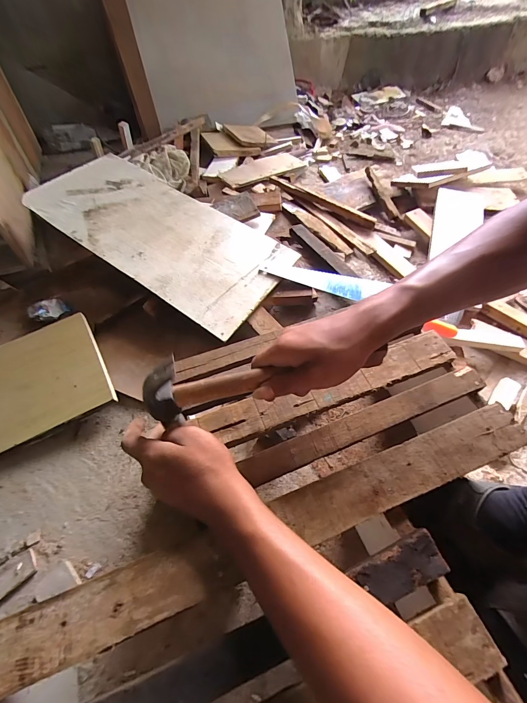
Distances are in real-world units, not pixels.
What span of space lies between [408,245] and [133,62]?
0.964 m

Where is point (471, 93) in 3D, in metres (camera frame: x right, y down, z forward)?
(0.988, -1.224, 1.518)

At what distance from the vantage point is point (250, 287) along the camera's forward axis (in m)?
0.639

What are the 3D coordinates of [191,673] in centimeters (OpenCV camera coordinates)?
(-5.2, 23.3, 23.1)

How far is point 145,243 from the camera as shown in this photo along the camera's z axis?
2.173 feet

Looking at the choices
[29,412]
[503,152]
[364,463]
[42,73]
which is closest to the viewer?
[364,463]

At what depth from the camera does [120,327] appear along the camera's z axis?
2.052 ft

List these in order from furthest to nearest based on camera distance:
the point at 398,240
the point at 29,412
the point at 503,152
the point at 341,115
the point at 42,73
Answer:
1. the point at 341,115
2. the point at 503,152
3. the point at 42,73
4. the point at 398,240
5. the point at 29,412

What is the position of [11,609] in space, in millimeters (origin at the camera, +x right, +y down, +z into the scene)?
(-314, 322, 398)

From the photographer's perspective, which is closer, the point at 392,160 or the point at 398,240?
the point at 398,240

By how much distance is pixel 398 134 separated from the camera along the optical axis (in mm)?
1298

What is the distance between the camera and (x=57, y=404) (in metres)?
0.528

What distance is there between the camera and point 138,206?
2.353 feet

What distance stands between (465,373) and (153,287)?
1.732ft

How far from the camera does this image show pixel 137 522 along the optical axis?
0.455 metres

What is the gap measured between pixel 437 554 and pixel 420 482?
64mm

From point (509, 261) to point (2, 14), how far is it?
63.61 inches

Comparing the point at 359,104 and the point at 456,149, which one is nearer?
the point at 456,149

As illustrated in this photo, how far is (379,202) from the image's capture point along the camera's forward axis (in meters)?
0.951

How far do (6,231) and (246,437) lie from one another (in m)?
0.723

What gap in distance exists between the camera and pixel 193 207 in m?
0.729

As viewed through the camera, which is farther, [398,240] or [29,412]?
[398,240]

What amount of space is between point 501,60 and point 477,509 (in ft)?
7.364
